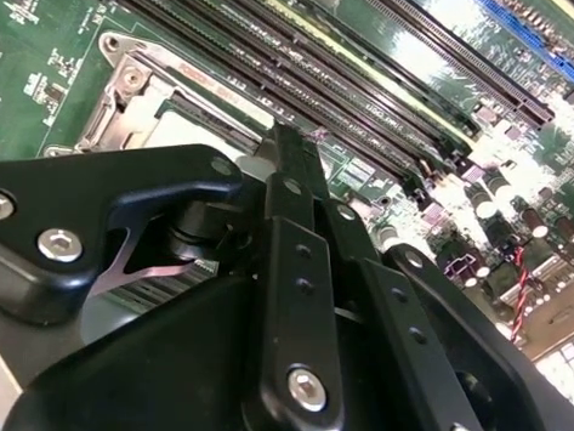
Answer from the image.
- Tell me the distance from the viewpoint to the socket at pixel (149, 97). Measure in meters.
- 0.169m.
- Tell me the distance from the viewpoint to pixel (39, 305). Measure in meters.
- 0.067m.
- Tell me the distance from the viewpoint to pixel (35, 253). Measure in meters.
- 0.067m.
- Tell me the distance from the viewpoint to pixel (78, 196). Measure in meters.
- 0.080m.
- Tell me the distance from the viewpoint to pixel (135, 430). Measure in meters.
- 0.056m.
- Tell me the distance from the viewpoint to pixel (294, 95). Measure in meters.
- 0.177m.
